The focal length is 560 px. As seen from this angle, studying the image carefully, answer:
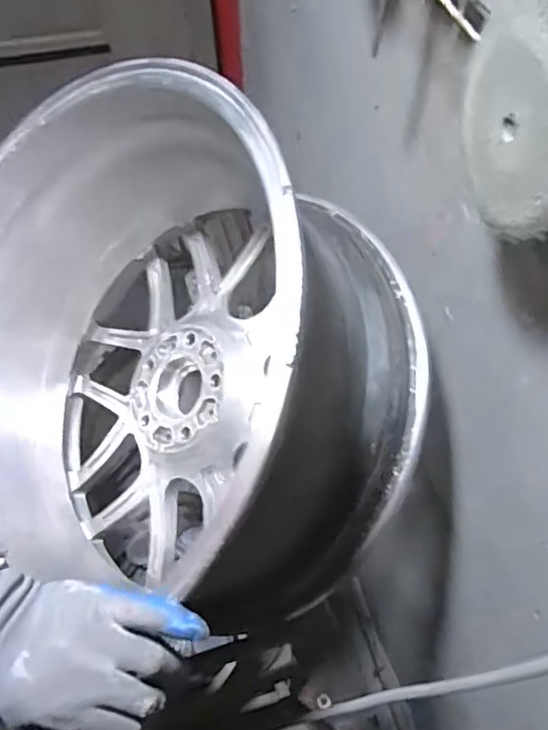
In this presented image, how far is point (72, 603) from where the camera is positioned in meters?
0.375

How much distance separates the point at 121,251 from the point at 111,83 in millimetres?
207

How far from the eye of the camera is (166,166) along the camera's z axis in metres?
0.620

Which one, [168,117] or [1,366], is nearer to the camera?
[168,117]

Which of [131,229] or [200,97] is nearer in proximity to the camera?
[200,97]

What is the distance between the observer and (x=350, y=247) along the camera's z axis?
57.2 cm

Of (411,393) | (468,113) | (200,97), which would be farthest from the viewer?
(411,393)

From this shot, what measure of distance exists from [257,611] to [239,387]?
8.77 inches

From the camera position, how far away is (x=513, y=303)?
0.462m

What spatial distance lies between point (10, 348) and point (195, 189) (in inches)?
10.89

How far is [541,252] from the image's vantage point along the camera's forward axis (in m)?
0.412

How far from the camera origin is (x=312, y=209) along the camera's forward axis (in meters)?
0.599

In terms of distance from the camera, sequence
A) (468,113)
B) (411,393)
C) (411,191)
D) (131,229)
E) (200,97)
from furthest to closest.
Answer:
(131,229) → (411,191) → (411,393) → (200,97) → (468,113)

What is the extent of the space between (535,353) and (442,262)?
159mm

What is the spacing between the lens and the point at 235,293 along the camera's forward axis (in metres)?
0.638

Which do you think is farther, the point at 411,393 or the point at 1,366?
the point at 1,366

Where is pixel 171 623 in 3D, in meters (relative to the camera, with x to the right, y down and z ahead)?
(-0.060, 0.161, 0.343)

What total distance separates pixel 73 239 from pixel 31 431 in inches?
9.03

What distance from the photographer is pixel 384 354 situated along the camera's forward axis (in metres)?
0.507

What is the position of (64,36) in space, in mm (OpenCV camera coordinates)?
(-437, -702, 1336)

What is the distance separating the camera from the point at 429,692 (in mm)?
399

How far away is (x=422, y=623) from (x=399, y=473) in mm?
466

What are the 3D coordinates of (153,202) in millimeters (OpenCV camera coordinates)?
(-129, -179, 670)
